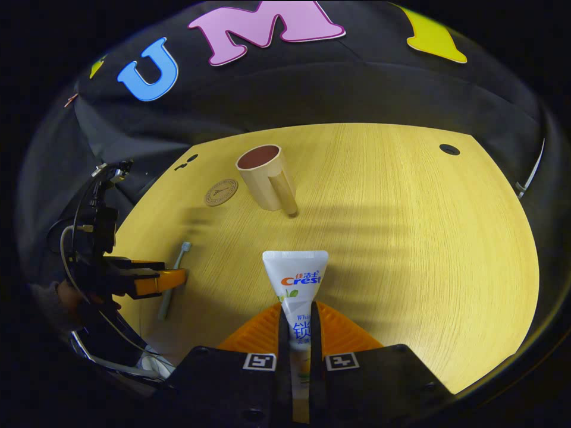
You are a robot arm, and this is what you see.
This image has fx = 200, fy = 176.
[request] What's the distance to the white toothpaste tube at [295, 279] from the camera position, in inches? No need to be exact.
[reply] Looks like 5 inches.
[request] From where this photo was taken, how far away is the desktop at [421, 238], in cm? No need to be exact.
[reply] The depth is 22 centimetres.
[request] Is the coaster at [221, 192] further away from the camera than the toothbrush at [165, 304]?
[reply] yes
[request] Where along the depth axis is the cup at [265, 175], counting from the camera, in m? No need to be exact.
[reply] Depth: 0.28 metres.
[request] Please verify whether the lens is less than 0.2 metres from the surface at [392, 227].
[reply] no
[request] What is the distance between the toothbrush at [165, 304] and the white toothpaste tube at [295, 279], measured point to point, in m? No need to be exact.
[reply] About 0.29 metres.
